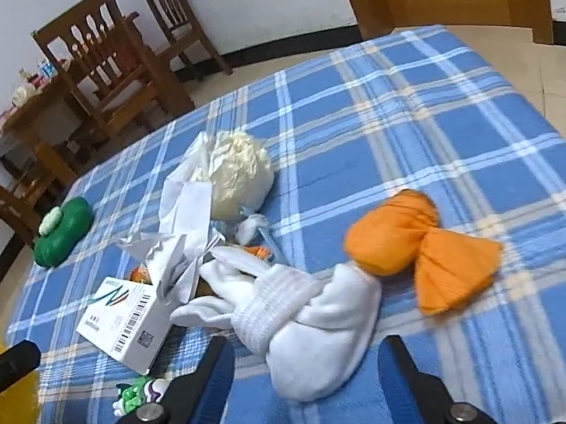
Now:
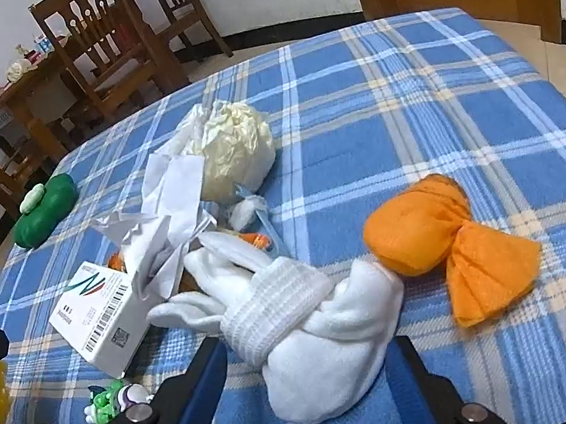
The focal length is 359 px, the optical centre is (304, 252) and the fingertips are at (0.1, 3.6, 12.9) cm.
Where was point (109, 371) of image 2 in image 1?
[136, 368]
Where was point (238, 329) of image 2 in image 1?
[245, 323]
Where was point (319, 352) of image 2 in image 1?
[310, 339]
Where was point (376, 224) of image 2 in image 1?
[353, 235]
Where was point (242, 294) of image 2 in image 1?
[248, 295]
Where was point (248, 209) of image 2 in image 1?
[251, 226]
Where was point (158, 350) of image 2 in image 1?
[178, 349]
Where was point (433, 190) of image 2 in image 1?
[402, 203]
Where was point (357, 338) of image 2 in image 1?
[340, 326]
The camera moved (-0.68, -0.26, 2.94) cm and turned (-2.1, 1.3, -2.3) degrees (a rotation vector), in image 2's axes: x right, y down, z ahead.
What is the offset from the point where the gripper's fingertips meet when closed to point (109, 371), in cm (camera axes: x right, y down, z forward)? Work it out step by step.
In image 1: (136, 368)
Lens distortion: too large to triangulate
Estimated depth ≈ 14.2 cm
Right of the camera ≈ -9.0 cm
Down from the camera ≈ 5.5 cm
From the fingertips = (right, down, depth) - fingertips = (-9.0, 5.5, 14.2) - (0.1, 3.6, 12.9) = (-9.1, 1.9, 1.3) cm
Is that point where the fingertips would close? no
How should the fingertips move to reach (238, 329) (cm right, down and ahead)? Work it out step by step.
In image 1: (245, 323)
Lens distortion: small
Without the rotation = (245, 323) rotated by (2.1, -1.3, 2.3) degrees = (234, 307)
Shift in y = 307 - 329 = -22 px
Pixels from centre = 307 - 252 = 55 px
Depth = (focal length × move down - pixels from centre × move ahead) / shift = (359 × (-0.26) - 55 × 2.94) / (-22) = (-93.34 - 161.7) / (-22) = -255.04 / (-22) = 11.6 cm
Right of the camera = (x - centre x) × depth / focal length = (238 - 304) × 11.6 / 359 = -2.1 cm
Down from the camera = (y - centre y) × depth / focal length = (329 - 252) × 11.6 / 359 = 2.5 cm
From the fingertips = (right, down, depth) - fingertips = (-2.1, 2.5, 11.6) - (0.1, 3.6, 12.9) = (-2.2, -1.1, -1.3) cm
Is that point where the fingertips would close? maybe
